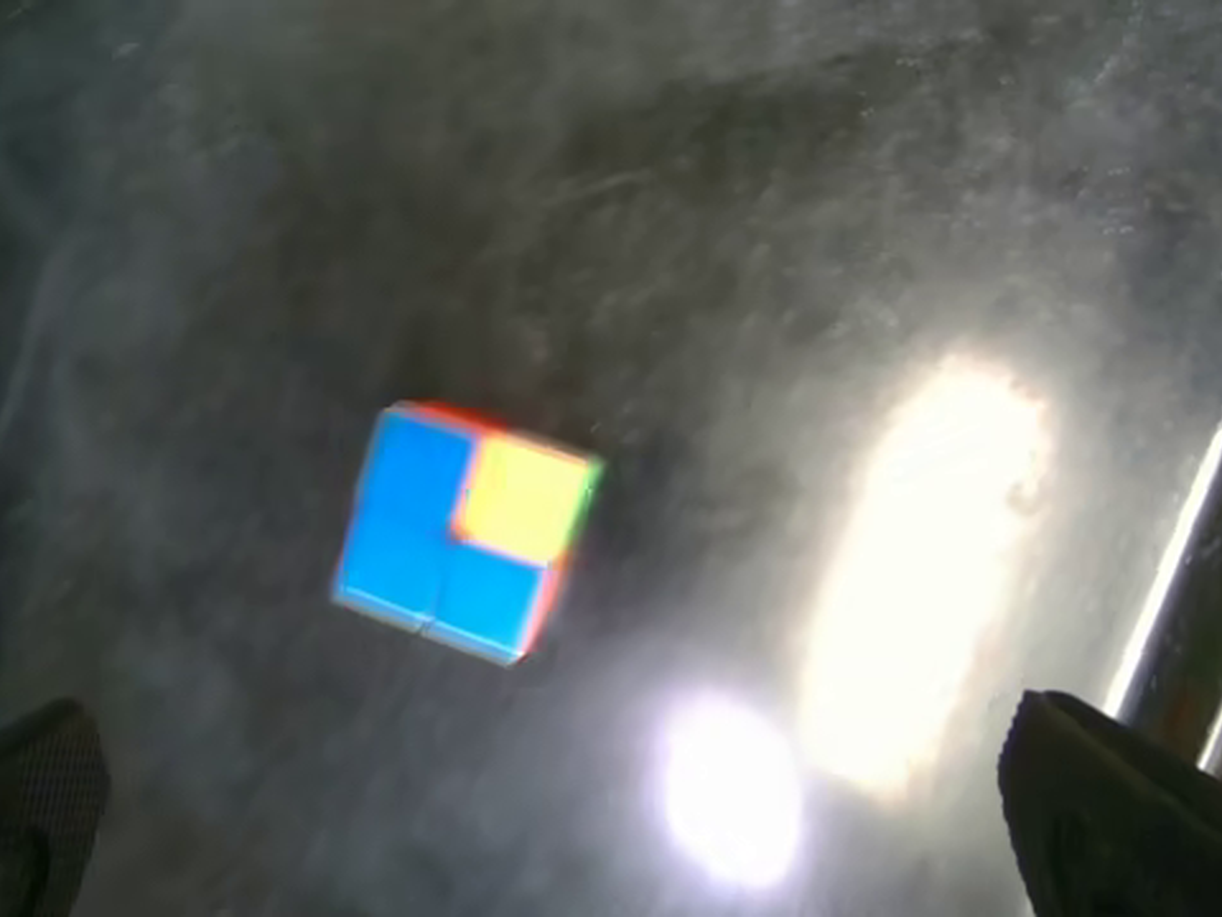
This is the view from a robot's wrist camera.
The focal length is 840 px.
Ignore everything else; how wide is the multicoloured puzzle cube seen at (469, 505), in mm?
55 millimetres, roughly.

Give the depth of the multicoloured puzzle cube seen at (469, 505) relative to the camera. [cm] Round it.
It's 21 centimetres away.

